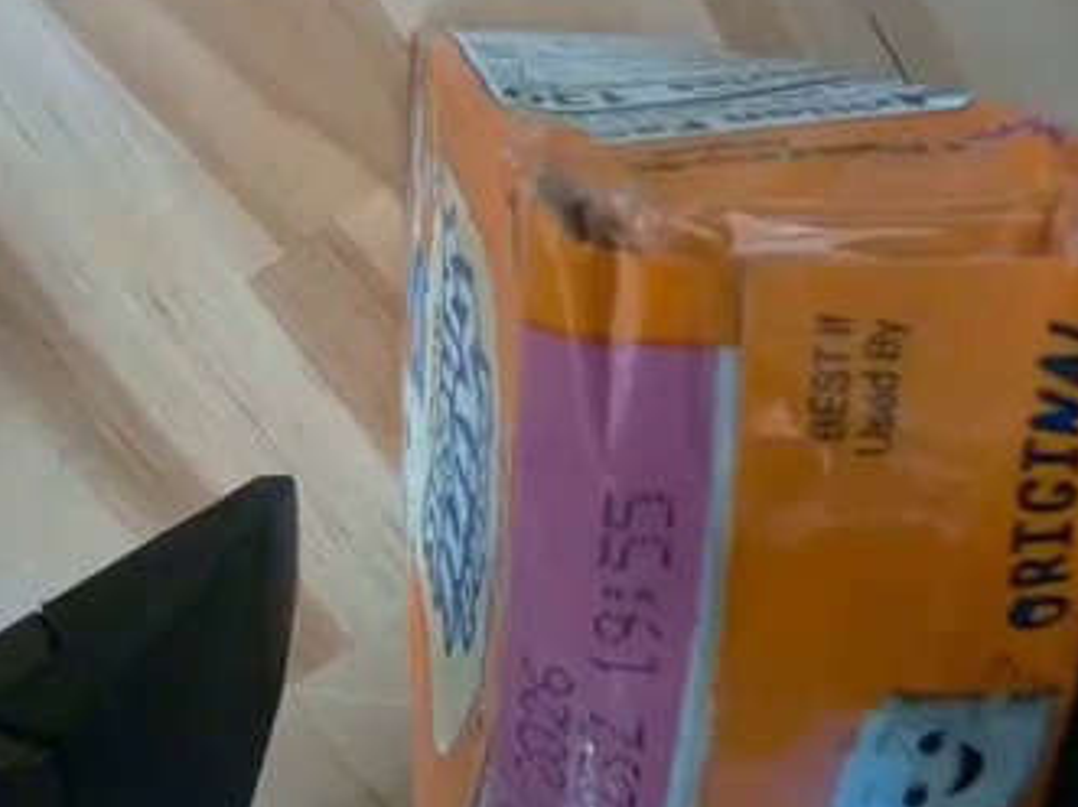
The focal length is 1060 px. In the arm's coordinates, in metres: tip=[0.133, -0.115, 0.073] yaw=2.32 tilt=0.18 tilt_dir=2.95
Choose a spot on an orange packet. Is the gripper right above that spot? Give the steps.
Orange packet: at (786, 463)
Going straight down, the gripper lands at: (566, 526)
Offset right in the image ≈ 0.000 m
Offset up in the image ≈ 0.025 m
Image right, in the arm's axes = (cos(yaw), sin(yaw)) = (cos(2.32), sin(2.32)) = (-0.681, 0.732)
Image up, in the arm's axes = (-sin(yaw), cos(yaw)) = (-0.732, -0.681)
Move = offset right × image right + offset up × image up = 0.000 × (-0.681, 0.732) + 0.025 × (-0.732, -0.681) = (-0.018, -0.017) m
Goal = tip + move = (0.133, -0.115) + (-0.018, -0.017) = (0.115, -0.132) m
Distance to move = √((-0.018)² + (-0.017)²) = 0.025 m
Lined up (within 0.02 m)? 0.025 ≥ 0.02, so no
